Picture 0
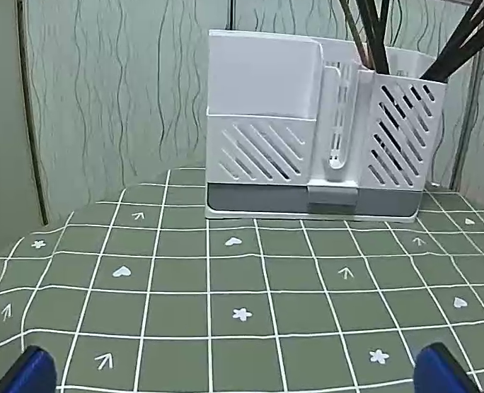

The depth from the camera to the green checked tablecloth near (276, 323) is 0.314 meters.
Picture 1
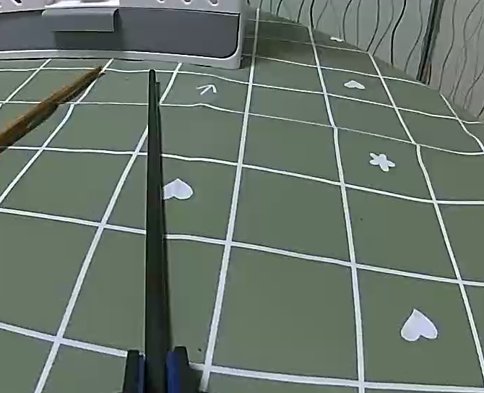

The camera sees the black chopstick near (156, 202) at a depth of 0.176 meters.
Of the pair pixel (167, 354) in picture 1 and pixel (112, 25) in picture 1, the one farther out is pixel (112, 25) in picture 1.
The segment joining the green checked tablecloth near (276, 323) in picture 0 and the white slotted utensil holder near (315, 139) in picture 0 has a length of 0.193 meters.
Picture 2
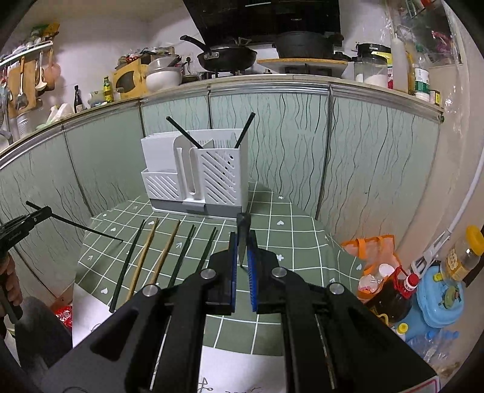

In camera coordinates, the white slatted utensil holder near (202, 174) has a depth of 0.357 meters.
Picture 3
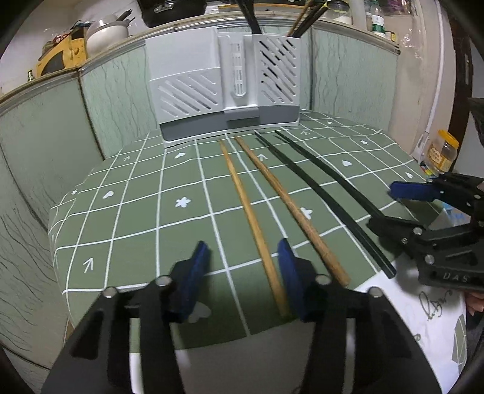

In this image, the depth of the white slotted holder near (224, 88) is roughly 0.241 meters.
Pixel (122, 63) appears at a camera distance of 0.427 meters.
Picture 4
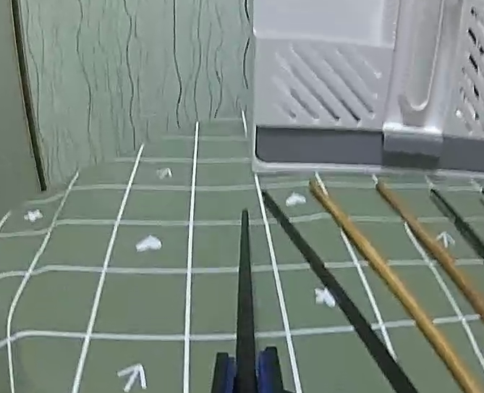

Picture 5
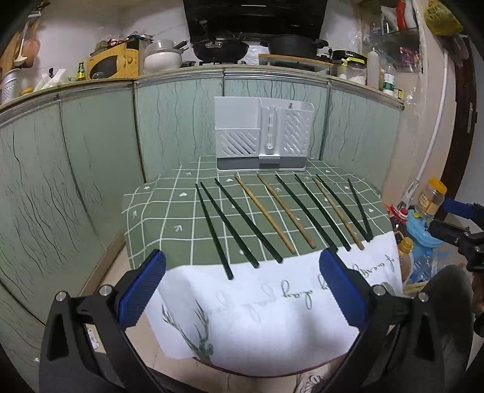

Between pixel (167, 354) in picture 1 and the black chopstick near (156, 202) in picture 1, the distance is 0.073 meters.
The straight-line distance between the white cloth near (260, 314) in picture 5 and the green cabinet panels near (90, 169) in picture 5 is 0.728 meters.
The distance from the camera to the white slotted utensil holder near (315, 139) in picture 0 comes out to 0.424 meters.
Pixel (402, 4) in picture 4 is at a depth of 0.297 meters.
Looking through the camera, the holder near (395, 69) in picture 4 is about 0.321 meters away.
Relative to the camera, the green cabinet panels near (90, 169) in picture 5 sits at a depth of 0.526 meters.
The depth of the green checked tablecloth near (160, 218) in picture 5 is 0.292 meters.
